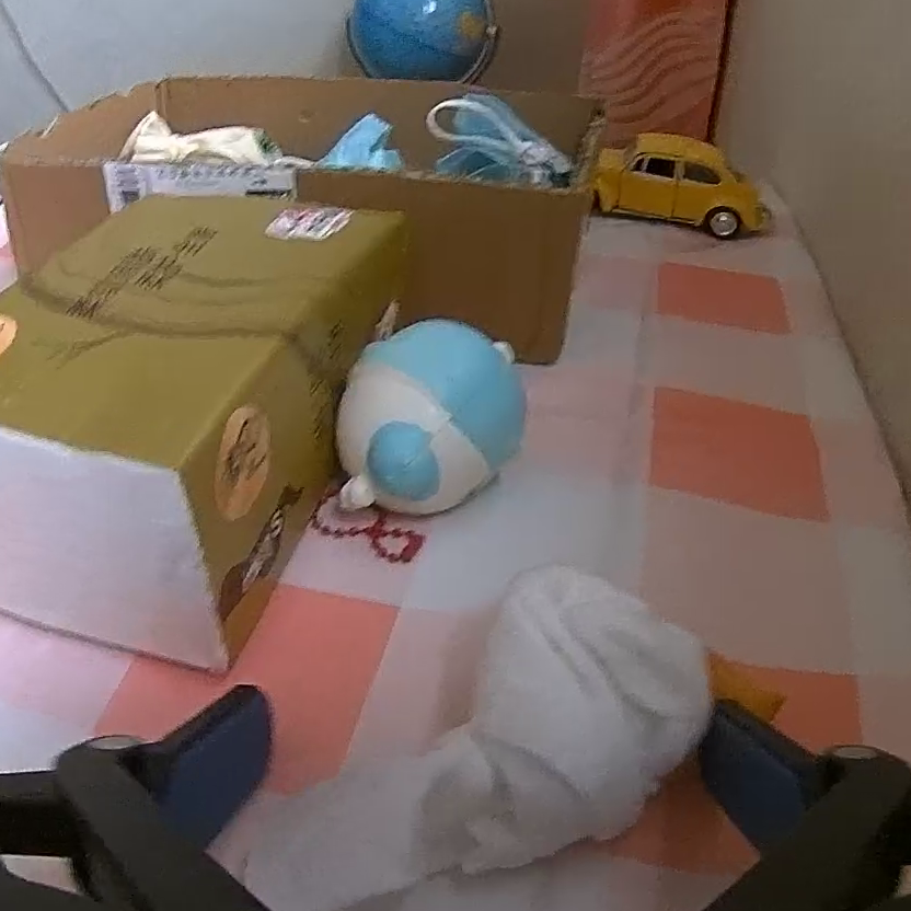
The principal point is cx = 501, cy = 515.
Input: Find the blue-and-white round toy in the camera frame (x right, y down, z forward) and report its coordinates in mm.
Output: [-13, -25, 191]
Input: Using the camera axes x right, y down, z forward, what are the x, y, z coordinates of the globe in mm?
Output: [-87, -654, 919]
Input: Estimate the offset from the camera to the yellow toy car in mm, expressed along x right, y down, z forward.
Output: [90, -172, 384]
